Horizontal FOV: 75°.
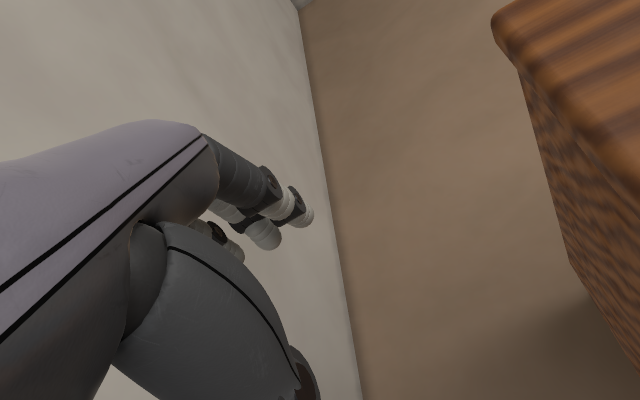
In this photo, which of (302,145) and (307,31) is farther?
(307,31)

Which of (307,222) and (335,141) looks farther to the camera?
(335,141)

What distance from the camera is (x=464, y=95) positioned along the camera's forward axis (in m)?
1.529

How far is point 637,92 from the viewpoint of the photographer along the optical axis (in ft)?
1.080

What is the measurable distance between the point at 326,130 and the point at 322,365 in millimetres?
1113

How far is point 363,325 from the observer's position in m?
1.239

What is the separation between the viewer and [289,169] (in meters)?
1.382

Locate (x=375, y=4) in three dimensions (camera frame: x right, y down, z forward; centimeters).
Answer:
(30.0, -105.7, 224.2)

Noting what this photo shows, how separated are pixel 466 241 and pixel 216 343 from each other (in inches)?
48.11

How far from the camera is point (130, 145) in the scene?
0.088 metres

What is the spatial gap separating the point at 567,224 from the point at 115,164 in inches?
29.99

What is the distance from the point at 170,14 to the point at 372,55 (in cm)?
111.2

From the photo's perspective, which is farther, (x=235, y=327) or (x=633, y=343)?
(x=633, y=343)

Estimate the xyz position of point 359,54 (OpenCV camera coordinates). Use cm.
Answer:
(19.6, -72.2, 205.7)

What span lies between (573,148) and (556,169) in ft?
0.466

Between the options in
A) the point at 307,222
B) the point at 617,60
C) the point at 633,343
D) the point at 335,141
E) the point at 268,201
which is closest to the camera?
the point at 268,201

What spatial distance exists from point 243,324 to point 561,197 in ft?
2.198

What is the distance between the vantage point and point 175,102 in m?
0.944

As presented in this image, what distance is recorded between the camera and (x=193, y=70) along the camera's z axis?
1.089 meters

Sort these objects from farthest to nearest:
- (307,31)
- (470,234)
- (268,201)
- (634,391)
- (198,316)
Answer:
(307,31), (470,234), (634,391), (268,201), (198,316)

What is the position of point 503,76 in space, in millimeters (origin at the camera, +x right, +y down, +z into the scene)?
(654, -440, 1478)

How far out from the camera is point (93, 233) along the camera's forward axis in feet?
0.204

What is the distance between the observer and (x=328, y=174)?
1693 mm
